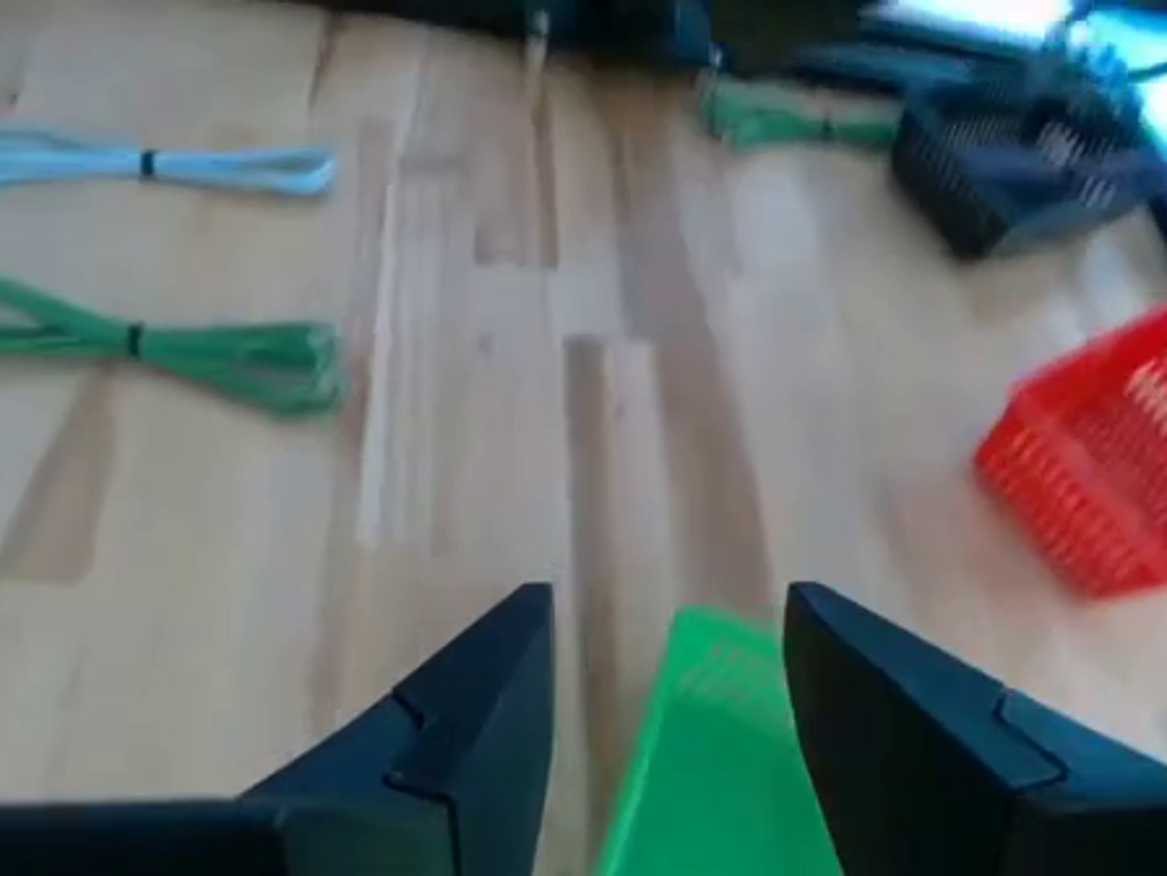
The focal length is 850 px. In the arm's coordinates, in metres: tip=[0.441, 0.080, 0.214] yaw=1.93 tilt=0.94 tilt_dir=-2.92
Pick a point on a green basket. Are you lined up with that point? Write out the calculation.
Green basket: pixel (717, 869)
Going straight down, the gripper lands at: (515, 862)
Gap right in the image ≈ 0.072 m
Gap up in the image ≈ 0.000 m
Image right, in the arm's axes = (cos(yaw), sin(yaw)) = (cos(1.93), sin(1.93)) = (-0.352, 0.936)
Image up, in the arm's axes = (-sin(yaw), cos(yaw)) = (-0.936, -0.352)
Move = gap right × image right + gap up × image up = 0.072 × (-0.352, 0.936) + 0.000 × (-0.936, -0.352) = (-0.025, 0.067) m
Target = tip + move = (0.441, 0.080) + (-0.025, 0.067) = (0.416, 0.147) m
Length of the move = √((-0.025)² + 0.067²) = 0.072 m
Lined up (within 0.02 m)? 0.072 ≥ 0.02, so no
